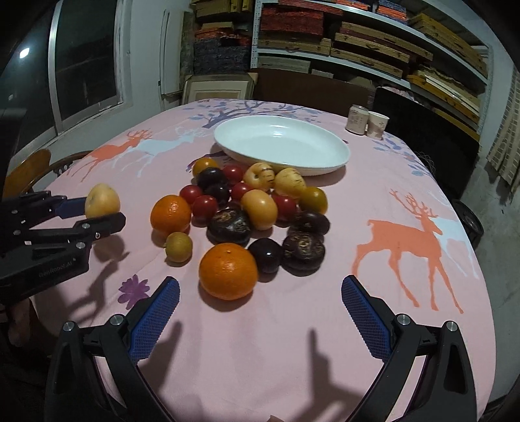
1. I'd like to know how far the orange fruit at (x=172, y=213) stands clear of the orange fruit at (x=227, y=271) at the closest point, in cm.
5.3 centimeters.
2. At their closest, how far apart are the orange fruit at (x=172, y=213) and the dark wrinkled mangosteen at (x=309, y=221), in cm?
10.2 centimeters.
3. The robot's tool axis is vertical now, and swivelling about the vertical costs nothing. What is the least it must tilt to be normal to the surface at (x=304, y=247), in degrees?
10°.
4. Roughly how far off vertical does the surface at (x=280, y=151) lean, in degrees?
89°.
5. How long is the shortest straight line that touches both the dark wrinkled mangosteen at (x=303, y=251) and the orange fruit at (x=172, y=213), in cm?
9.3 centimeters.
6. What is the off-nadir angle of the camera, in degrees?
48°.
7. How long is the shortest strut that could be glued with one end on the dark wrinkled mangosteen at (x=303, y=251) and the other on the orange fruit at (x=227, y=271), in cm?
3.4 centimeters.
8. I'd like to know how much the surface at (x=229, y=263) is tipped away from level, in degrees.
10°.
